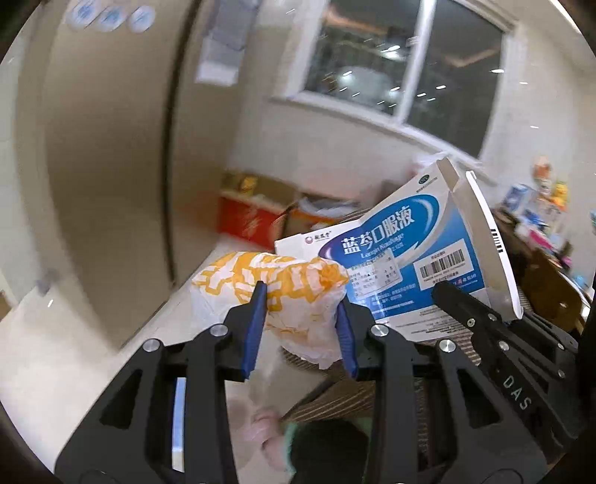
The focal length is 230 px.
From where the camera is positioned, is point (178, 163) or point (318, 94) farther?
point (318, 94)

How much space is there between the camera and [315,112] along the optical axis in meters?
1.227

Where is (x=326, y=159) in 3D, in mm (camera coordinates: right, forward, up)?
(161, 1344, 427)

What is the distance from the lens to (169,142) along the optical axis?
665mm

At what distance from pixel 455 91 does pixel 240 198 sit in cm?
154.0

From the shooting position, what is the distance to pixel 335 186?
4.621 feet

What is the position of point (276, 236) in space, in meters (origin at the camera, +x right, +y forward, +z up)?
(-0.140, 1.410, -0.035)

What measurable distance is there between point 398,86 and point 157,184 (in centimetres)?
140.8

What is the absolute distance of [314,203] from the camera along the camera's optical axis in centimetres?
128.0

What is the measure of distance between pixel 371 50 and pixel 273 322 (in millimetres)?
1588

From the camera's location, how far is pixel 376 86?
1.179 m

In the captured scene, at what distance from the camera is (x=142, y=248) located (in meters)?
0.695

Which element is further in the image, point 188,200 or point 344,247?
point 188,200

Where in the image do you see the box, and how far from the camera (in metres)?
(402, 260), 0.197 metres

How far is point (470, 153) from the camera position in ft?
3.817

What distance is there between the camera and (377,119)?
119.4cm

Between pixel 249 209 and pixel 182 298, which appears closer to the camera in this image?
pixel 182 298

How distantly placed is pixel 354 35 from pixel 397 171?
3.092 ft

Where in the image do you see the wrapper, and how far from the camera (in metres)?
(287, 294), 0.114 metres
